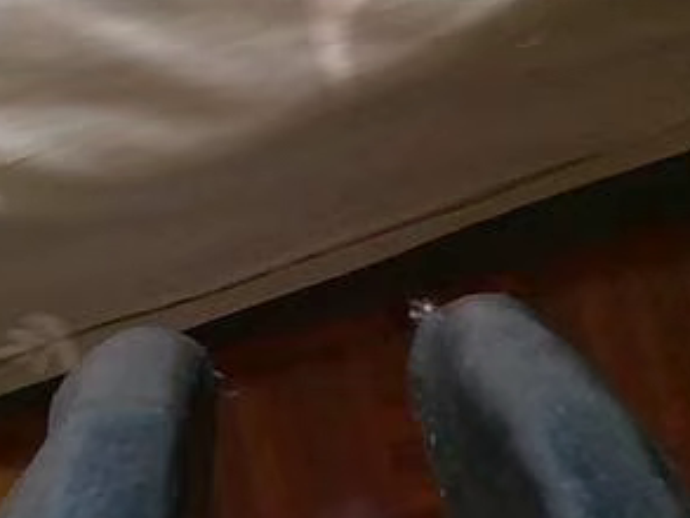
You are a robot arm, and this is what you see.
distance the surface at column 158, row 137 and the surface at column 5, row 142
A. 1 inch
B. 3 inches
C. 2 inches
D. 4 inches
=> C
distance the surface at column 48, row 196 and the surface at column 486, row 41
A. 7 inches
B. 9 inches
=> A
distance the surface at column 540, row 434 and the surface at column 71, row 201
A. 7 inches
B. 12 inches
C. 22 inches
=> B
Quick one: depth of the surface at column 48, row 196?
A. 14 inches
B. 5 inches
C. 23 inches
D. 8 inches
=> A
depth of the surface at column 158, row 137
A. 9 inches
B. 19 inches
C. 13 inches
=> C
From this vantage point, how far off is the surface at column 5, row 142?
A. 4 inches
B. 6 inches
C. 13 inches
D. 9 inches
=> C
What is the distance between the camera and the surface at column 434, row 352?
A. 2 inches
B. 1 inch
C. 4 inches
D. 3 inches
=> C
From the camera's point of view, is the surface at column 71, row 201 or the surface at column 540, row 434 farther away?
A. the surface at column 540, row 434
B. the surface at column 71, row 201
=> B
